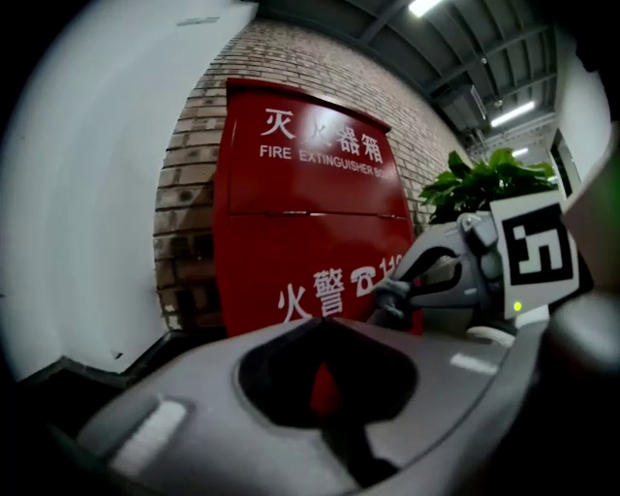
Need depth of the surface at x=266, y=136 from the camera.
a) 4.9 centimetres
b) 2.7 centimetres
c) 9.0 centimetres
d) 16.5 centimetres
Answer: d
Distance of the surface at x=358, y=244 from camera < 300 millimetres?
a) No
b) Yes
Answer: b
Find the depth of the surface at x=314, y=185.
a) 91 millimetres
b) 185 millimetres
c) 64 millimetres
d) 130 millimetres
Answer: b
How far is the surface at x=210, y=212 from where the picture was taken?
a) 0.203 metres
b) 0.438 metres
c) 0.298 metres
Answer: c
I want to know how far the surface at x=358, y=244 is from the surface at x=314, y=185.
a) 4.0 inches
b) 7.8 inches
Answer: a
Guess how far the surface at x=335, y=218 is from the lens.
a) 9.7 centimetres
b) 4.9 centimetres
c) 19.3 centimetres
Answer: c
